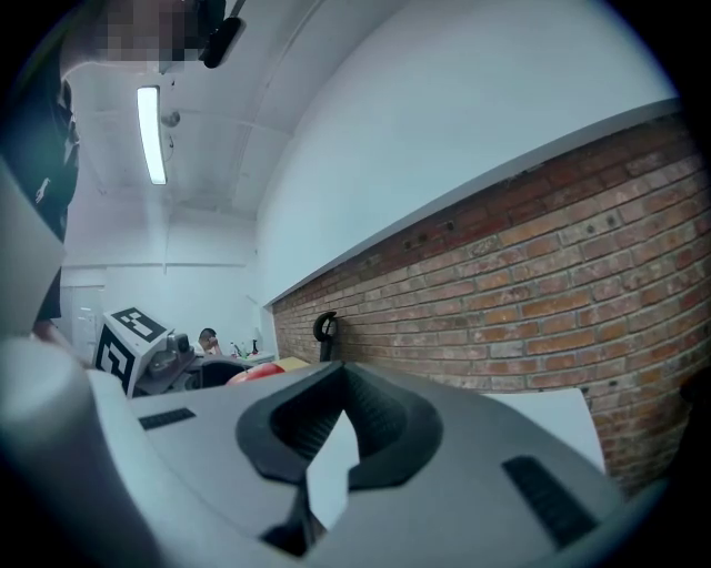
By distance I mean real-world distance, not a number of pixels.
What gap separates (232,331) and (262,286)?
68.3 centimetres

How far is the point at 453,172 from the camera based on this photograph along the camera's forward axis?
1.312 ft

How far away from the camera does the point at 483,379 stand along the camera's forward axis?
1.454ft

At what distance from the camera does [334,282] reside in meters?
1.069

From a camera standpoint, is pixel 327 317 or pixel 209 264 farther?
pixel 209 264

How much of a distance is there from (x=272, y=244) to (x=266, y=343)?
1272 mm

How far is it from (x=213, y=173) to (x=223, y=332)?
1.984m

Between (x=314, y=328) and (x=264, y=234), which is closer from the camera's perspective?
(x=314, y=328)

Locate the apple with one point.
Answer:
(257,375)

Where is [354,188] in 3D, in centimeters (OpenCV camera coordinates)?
(0.5, -44.1, 71.3)

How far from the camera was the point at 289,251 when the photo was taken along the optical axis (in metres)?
1.290

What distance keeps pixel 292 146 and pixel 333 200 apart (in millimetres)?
1143

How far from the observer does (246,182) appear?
1.781 meters

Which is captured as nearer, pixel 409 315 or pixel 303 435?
pixel 303 435

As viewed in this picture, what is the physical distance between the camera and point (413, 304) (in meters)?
0.666

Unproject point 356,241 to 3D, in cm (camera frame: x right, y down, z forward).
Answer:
(0.9, -18.4, 71.6)

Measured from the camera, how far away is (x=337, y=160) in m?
0.808

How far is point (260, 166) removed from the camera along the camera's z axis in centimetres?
163.2
